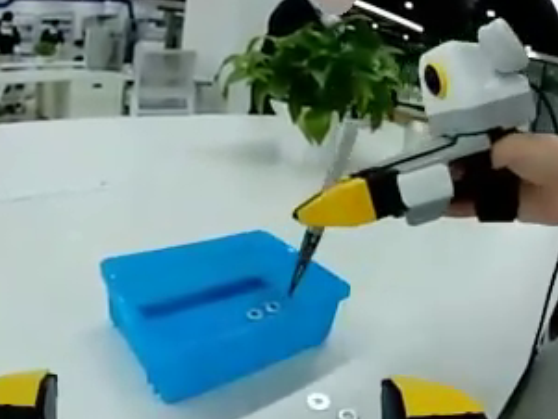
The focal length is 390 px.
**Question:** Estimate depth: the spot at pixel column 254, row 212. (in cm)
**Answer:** Close to 56.1 centimetres.

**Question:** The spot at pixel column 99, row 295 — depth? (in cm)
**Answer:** I'd estimate 32.0 centimetres.

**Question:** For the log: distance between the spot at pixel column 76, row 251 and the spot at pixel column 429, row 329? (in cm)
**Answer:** About 37.4 centimetres, straight-line.

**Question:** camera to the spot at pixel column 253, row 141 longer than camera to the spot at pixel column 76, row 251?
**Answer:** Yes

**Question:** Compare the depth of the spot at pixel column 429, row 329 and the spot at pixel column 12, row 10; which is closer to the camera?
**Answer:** Looks like the spot at pixel column 429, row 329.

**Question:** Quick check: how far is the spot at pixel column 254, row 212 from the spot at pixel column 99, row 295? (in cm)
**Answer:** Just about 28.2 centimetres.

